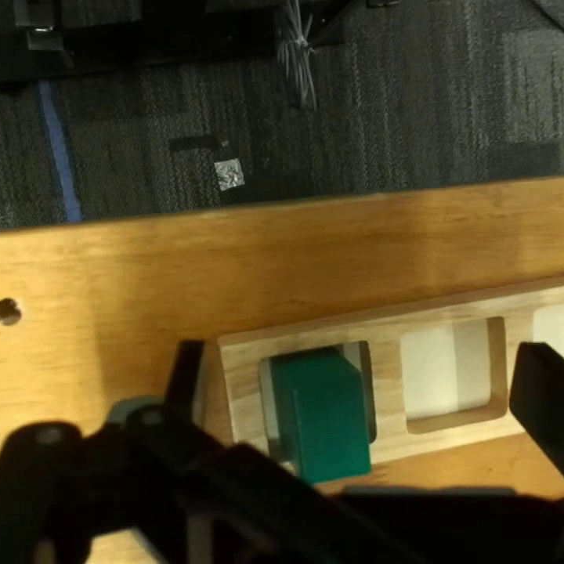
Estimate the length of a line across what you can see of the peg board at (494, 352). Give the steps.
Actual size ≈ 5.5 cm
Edges: (483, 290), (509, 434)
Apparent size = √((509 - 483)² + (434 - 290)²) = 146 px
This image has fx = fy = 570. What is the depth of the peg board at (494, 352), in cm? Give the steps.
Depth = focal length · actual size / apparent size = 570 · 5.5 / 146 = 21.5 cm
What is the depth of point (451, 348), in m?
0.214
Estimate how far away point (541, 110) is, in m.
1.135
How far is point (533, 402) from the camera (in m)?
0.149
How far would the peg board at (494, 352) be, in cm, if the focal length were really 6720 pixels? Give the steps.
Depth = focal length · actual size / apparent size = 6720 · 5.5 / 146 = 253.2 cm
